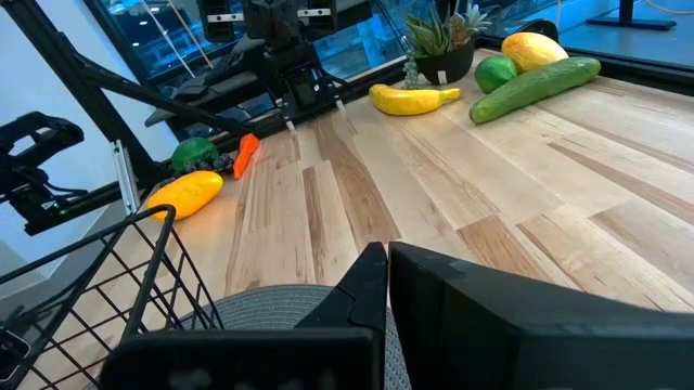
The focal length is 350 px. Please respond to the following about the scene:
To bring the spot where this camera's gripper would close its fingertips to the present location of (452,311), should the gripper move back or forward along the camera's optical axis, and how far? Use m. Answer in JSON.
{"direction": "back", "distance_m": 0.051}

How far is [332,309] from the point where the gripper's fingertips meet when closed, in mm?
49

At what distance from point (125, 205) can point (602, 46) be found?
3182 millimetres

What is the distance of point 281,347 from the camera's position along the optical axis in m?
0.035

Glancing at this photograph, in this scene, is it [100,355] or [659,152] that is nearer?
[659,152]

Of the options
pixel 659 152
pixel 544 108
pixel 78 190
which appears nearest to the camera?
pixel 659 152

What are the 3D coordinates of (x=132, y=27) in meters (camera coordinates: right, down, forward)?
(-2.059, -1.556, 3.232)

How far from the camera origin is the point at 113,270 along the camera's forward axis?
1.538 feet

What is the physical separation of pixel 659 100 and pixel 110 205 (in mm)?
922

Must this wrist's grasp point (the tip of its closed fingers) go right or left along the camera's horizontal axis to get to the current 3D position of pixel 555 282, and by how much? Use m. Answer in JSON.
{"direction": "right", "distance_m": 0.126}

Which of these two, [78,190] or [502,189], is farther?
[78,190]

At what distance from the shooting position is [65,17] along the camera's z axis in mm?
2848

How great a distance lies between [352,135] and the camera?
558 millimetres

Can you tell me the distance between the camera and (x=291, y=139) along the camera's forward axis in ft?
2.128

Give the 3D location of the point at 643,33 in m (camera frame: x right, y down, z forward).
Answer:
(2.084, -1.164, 2.501)

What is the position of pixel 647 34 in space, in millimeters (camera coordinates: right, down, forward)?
(2083, -1138, 2464)

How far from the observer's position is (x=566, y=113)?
1.306 ft

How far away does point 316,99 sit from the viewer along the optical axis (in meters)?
0.706

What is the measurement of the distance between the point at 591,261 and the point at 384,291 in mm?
231

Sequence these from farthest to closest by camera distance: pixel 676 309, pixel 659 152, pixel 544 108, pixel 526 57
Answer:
pixel 526 57 → pixel 544 108 → pixel 659 152 → pixel 676 309

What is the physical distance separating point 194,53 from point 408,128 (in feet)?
11.932

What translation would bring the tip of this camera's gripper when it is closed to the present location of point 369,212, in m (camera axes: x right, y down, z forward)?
(0.006, 0.001, 0.266)

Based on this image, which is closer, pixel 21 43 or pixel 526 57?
pixel 526 57

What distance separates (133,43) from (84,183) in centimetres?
138.3

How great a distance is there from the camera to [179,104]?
67.1 cm

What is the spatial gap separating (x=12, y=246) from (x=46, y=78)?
141.1 centimetres

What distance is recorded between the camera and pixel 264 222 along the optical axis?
435 millimetres
